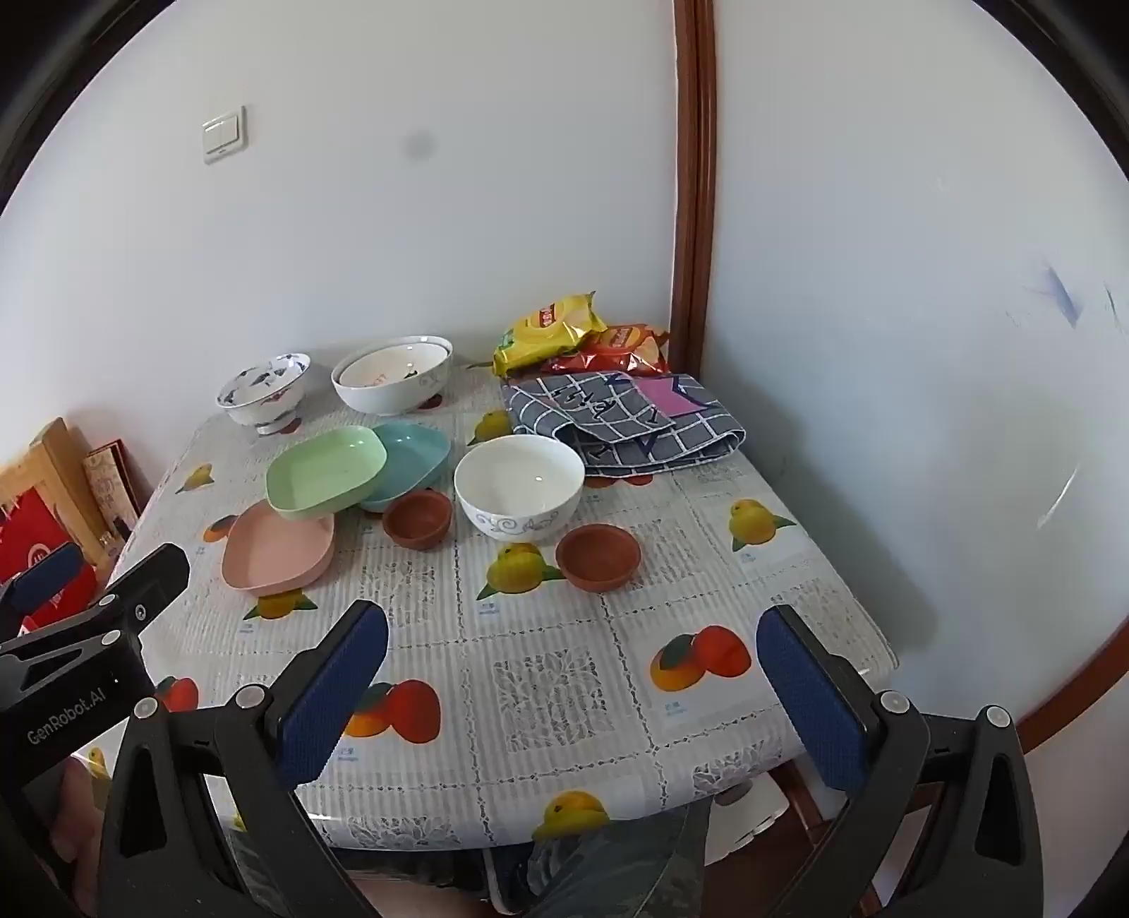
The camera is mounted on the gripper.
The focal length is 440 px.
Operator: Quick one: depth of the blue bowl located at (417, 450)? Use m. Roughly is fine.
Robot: Somewhere near 0.53 meters.
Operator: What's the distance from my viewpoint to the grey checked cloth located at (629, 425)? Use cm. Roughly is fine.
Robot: Approximately 53 centimeters.
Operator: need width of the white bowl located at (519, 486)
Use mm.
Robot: Somewhere near 120 millimeters.
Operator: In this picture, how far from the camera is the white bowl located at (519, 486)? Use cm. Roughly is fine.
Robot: That's 45 centimeters.
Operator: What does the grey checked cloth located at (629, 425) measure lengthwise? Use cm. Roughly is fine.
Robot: 27 centimeters, roughly.
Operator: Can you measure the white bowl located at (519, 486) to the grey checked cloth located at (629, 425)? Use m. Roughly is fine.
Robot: Roughly 0.16 meters.
